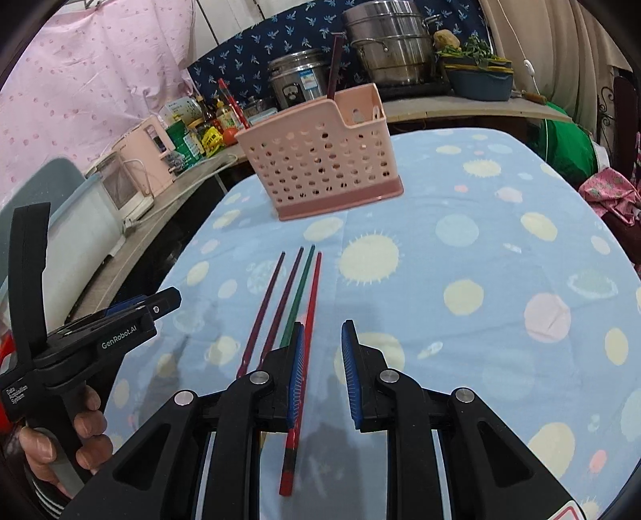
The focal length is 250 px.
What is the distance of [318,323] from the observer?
8.43 inches

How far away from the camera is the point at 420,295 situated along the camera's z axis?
0.197m

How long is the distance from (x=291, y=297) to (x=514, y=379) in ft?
0.694

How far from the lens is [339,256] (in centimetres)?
26.3

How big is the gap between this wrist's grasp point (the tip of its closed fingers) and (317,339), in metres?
0.077

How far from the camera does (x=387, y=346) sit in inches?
6.98

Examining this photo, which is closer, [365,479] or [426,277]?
[365,479]

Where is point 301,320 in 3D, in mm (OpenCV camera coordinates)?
(-19, 47, 222)

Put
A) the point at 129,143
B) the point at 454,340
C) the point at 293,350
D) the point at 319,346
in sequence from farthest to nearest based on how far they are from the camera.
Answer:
the point at 129,143, the point at 319,346, the point at 454,340, the point at 293,350

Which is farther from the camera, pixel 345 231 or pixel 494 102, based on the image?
pixel 494 102

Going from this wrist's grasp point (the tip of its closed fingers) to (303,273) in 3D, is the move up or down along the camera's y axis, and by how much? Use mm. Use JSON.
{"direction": "up", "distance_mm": 32}

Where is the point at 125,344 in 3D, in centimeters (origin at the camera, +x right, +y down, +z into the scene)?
(-10.8, 4.2, 10.0)

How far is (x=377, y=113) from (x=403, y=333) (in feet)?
0.877

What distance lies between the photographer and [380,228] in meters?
0.270

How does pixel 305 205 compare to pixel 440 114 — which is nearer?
pixel 305 205

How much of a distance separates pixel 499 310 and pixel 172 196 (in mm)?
660

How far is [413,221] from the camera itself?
259 millimetres

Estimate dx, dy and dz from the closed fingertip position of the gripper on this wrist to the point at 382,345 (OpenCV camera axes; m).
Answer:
(0.045, 0.022, 0.050)

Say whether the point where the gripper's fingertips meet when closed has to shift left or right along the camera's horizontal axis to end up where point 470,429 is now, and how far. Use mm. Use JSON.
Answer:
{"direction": "right", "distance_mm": 40}

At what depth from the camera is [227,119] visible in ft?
2.938

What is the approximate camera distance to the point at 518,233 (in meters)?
0.193

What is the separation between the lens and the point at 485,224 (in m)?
0.217

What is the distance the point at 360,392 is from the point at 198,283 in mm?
317

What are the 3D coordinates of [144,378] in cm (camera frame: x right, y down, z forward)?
(-22.5, 13.9, 23.2)

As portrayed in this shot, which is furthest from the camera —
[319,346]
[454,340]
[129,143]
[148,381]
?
[129,143]

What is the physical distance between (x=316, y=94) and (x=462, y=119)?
0.515 metres

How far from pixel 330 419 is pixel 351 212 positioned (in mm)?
238
